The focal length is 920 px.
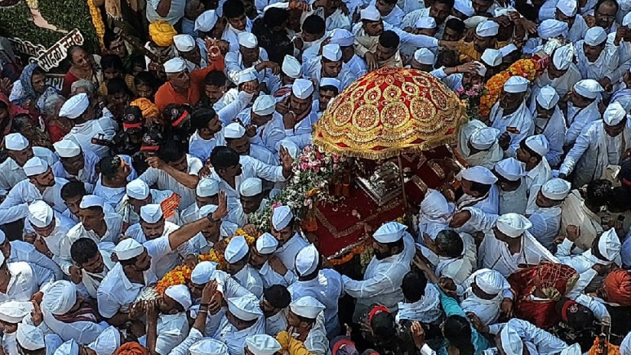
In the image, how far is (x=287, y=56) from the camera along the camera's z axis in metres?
9.32

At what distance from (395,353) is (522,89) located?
3013 mm

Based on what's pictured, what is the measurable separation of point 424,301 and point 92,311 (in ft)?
8.50

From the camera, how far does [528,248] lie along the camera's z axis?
7345 mm

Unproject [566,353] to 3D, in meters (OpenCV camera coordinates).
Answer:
(1.69, 1.18, 6.27)

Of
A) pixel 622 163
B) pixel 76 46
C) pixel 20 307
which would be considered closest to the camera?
pixel 20 307

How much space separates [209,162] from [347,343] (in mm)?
2342

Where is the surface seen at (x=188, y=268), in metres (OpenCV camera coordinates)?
(-1.02, 0.73, 7.42)

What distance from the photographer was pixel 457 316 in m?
6.60

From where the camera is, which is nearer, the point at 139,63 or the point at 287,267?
the point at 287,267

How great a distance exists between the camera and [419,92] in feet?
25.7

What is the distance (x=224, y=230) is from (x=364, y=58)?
286 centimetres

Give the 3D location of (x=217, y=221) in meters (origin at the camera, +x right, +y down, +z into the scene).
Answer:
(-0.83, 0.37, 7.77)

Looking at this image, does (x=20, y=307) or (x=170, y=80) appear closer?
(x=20, y=307)

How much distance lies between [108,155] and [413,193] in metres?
2.93

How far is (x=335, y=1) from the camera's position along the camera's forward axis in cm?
1012

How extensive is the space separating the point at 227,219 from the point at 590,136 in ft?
11.2

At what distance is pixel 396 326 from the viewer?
6.83m

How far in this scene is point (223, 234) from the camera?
7811 millimetres

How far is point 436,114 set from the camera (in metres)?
7.75

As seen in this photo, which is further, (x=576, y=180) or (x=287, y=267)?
(x=576, y=180)

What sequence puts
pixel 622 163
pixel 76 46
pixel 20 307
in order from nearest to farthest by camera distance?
pixel 20 307 < pixel 622 163 < pixel 76 46

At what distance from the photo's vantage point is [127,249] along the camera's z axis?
717 cm
